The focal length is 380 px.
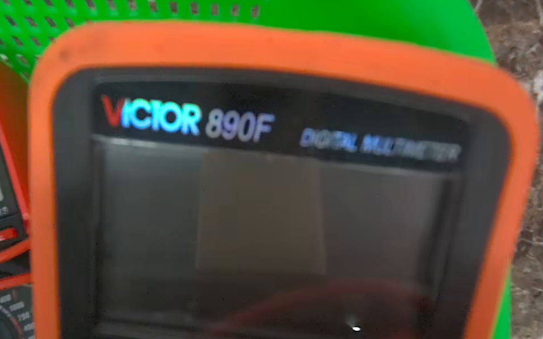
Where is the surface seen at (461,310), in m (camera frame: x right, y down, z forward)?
(0.031, 0.022, 0.064)

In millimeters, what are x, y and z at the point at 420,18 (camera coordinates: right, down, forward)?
(44, -42, 123)

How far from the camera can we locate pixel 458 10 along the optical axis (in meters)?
0.122

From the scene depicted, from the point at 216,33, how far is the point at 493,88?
0.135 ft

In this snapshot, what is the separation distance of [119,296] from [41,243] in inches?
0.61

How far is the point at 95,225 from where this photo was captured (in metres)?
0.059

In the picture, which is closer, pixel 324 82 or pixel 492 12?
pixel 324 82

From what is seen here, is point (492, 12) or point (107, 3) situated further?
point (492, 12)

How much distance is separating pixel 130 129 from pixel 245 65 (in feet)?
0.065

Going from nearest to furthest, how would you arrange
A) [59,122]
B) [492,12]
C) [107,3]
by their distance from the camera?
1. [59,122]
2. [107,3]
3. [492,12]

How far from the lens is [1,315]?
130 millimetres

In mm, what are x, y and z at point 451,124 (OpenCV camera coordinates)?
(26, -6, 60)

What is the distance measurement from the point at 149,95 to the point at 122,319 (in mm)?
36

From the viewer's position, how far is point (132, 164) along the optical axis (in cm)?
5.8

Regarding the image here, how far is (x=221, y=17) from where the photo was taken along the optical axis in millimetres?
141

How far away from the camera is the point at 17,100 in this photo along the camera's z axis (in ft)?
0.473

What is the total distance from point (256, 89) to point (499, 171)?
3.9 centimetres

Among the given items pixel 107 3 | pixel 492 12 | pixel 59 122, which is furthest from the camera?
pixel 492 12

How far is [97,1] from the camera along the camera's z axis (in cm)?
12.9

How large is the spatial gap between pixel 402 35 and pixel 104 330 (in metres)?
0.117

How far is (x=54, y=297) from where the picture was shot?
59mm

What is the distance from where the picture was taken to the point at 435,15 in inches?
4.82

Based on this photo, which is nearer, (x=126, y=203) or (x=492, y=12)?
(x=126, y=203)
